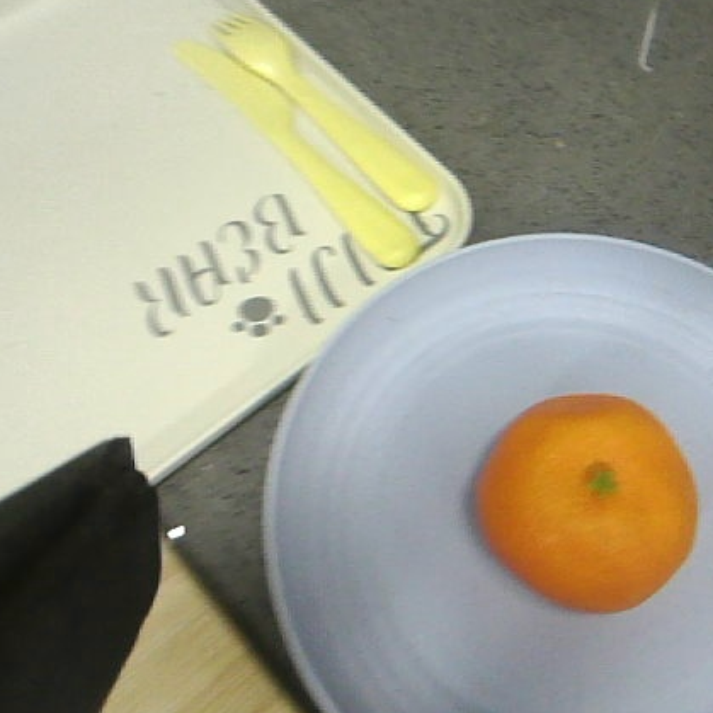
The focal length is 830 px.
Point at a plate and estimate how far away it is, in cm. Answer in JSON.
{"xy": [412, 633], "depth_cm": 29.2}
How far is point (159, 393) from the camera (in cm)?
33.4
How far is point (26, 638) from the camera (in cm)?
7.5
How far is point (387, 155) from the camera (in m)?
0.386
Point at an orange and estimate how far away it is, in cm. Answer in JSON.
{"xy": [587, 501], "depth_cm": 25.5}
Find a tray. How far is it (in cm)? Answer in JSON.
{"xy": [55, 176], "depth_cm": 38.7}
